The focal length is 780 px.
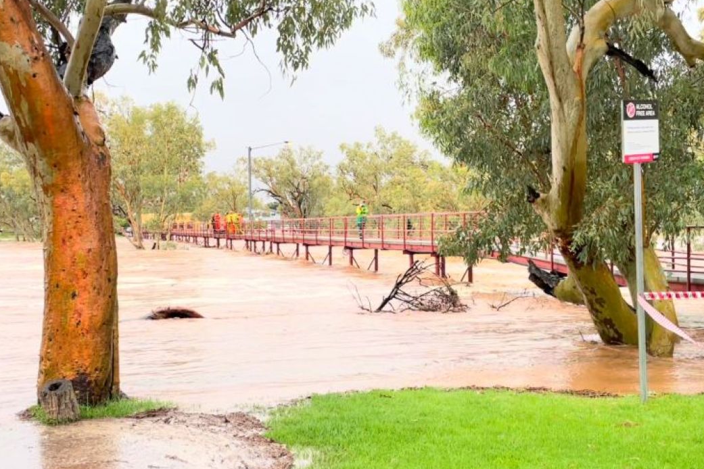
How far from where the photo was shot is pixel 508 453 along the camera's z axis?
4.71m

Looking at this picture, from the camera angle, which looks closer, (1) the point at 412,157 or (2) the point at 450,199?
(2) the point at 450,199

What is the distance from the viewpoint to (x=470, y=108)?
11.5 metres

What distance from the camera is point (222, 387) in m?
8.79

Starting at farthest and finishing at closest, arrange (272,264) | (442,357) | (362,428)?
(272,264)
(442,357)
(362,428)

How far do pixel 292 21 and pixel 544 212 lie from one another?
13.0 feet

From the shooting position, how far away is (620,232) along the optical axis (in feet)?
31.4

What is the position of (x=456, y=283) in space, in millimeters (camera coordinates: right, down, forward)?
(3197, 1495, 23773)

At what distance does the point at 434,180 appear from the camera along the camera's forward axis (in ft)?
161

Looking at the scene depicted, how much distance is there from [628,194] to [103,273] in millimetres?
6520

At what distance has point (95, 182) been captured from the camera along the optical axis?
659 cm

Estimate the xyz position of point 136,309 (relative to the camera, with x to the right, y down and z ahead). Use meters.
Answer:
(-5.00, 1.75, 18.07)

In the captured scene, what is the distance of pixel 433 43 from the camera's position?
12.1 m

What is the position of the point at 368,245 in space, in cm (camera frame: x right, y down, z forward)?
(61, 42, 2925)

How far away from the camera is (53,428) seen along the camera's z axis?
5.82 meters

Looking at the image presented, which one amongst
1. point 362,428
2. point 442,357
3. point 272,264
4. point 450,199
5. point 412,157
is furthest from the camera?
point 412,157

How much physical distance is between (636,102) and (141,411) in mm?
4850

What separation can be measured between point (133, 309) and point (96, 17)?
12.5 metres

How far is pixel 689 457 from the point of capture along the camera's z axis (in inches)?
179

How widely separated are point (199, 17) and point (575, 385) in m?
6.30

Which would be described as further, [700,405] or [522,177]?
[522,177]

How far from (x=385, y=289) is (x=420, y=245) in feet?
10.0

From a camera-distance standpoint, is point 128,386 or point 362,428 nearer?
point 362,428
